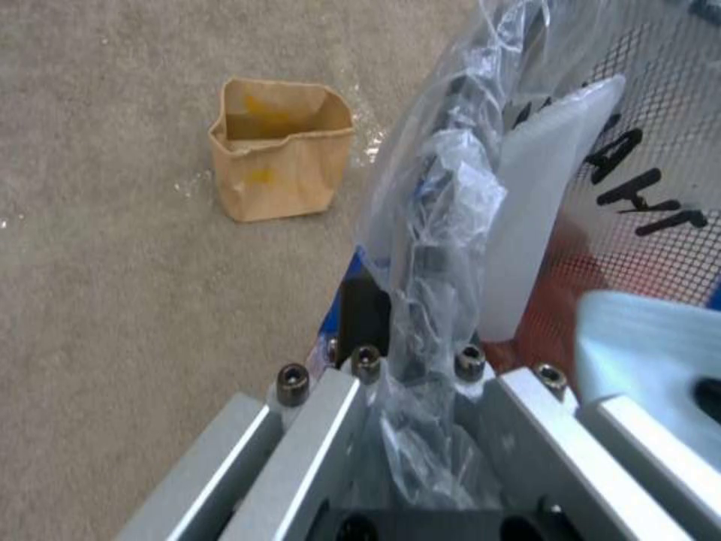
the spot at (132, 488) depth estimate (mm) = 326
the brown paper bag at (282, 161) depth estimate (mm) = 443
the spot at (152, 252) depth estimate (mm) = 392
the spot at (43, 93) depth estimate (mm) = 399
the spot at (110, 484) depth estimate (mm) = 320
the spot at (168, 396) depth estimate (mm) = 358
